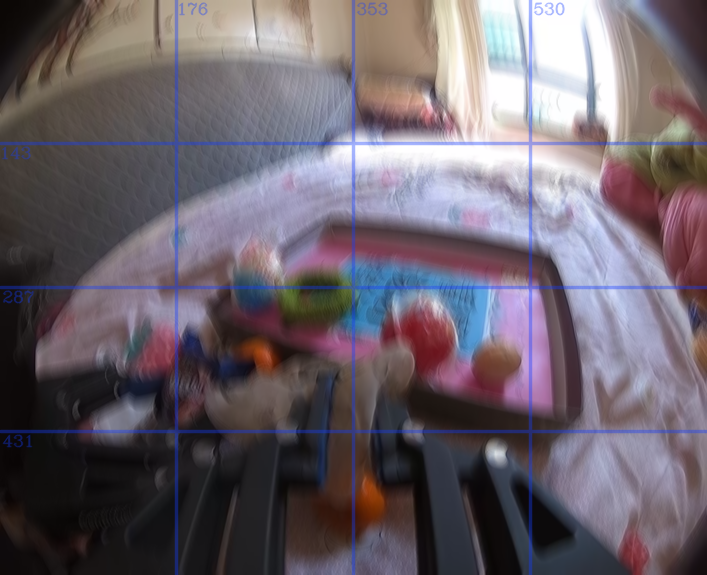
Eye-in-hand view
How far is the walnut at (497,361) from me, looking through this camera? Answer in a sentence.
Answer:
The distance from the camera to the walnut at (497,361) is 152 mm.
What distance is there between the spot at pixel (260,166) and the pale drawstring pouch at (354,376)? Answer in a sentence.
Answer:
The distance separating the spot at pixel (260,166) and the pale drawstring pouch at (354,376) is roughly 1030 mm.
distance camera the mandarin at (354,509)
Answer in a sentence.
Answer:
The mandarin at (354,509) has a depth from the camera of 107 mm.
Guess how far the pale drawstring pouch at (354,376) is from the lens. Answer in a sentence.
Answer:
The camera depth at the pale drawstring pouch at (354,376) is 101 mm.
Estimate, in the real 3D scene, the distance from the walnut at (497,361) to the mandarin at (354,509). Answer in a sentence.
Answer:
The distance separating the walnut at (497,361) and the mandarin at (354,509) is roughly 121 mm.
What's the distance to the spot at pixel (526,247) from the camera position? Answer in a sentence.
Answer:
Looking through the camera, the spot at pixel (526,247) is about 265 mm away.
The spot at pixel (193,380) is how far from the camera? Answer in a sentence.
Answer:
The camera's distance to the spot at pixel (193,380) comes out to 138 mm.
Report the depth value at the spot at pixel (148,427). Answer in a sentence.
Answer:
From where the picture was taken, the spot at pixel (148,427) is about 143 mm away.
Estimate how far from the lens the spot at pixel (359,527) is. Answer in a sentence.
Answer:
Looking through the camera, the spot at pixel (359,527) is about 106 mm away.
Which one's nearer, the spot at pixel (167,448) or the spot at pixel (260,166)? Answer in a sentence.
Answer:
Between the spot at pixel (167,448) and the spot at pixel (260,166), the one that comes first in depth is the spot at pixel (167,448).
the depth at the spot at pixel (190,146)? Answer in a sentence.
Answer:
The range from the camera to the spot at pixel (190,146) is 613 mm.
